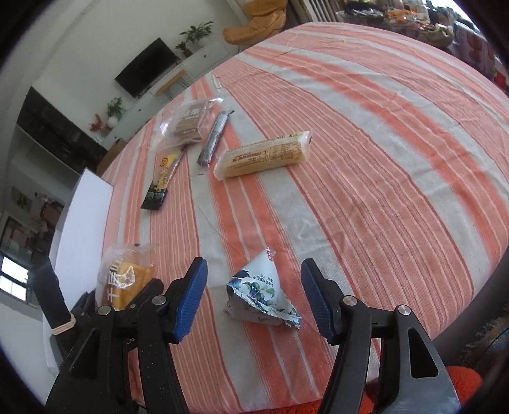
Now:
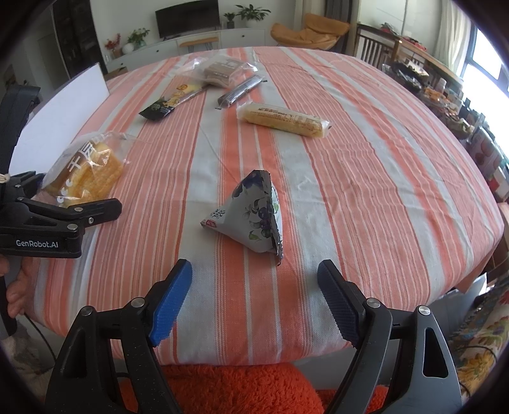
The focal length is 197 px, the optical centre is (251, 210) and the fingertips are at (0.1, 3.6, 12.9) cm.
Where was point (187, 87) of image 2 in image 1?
[168, 160]
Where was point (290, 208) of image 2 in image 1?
[296, 266]
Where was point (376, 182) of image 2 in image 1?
[383, 183]
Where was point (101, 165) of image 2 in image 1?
[130, 283]
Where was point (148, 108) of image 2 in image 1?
[145, 197]
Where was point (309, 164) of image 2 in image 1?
[303, 202]
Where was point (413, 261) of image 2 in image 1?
[448, 264]
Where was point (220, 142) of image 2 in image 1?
[215, 213]
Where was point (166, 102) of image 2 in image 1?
[157, 186]
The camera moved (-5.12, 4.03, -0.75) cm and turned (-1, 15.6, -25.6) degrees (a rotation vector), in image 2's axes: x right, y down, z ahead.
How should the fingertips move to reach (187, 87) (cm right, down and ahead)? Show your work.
Same point in image 1: (168, 160)
Lens distortion: too large to triangulate
Depth by eye ≈ 24.2 cm
Right of the camera ≈ -9.6 cm
Down from the camera ≈ -18.5 cm
From the fingertips = (right, down, depth) − fingertips = (-9.6, -18.5, 24.2) − (0.1, 3.6, 12.9) = (-9.7, -22.1, 11.3) cm
Between the fingers? no
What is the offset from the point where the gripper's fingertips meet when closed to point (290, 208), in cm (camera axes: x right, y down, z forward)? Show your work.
Same point in image 1: (296, 266)
Lens distortion: small
Without the rotation = (296, 266) rotated by (1, -15.6, 25.6) degrees = (216, 264)
Parallax in x = 216 − 290 = -74 px
Pixels from centre = 216 − 251 = -35 px
Depth = (focal length × move right − pixels from centre × move ahead) ÷ parallax = (197 × (-5.12) − (-35) × (-0.75)) ÷ (-74) = (-1008.64 − 26.25) ÷ (-74) = -1034.89 ÷ (-74) = 14.0 cm
Right of the camera = (x − centre x) × depth ÷ focal length = (290 − 251) × 14.0 ÷ 197 = 2.8 cm
Down from the camera = (y − centre y) × depth ÷ focal length = (208 − 210) × 14.0 ÷ 197 = -0.1 cm
From the fingertips = (right, down, depth) − fingertips = (2.8, -0.1, 14.0) − (0.1, 3.6, 12.9) = (2.7, -3.7, 1.1) cm
Between the fingers? no
